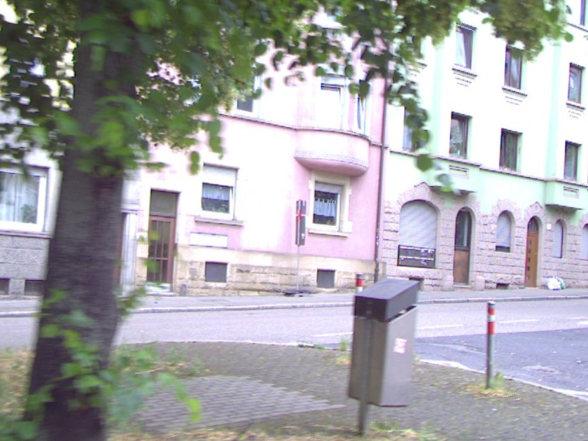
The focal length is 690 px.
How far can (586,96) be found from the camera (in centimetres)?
3336

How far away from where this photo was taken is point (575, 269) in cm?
3239

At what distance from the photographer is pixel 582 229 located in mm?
33053

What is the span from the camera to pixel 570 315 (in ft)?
51.1

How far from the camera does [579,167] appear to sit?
33386 mm

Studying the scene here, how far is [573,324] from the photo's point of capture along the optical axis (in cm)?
1353

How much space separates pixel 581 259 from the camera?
107 feet

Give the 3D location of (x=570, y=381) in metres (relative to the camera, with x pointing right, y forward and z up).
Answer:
(3.16, 7.82, -1.69)

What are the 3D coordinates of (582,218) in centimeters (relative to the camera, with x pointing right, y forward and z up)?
(1366, 3281, 1)

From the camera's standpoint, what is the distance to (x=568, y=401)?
6894 mm

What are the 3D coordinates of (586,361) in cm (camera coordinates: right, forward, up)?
(395, 933, -176)

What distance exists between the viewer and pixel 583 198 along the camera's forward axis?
108 ft
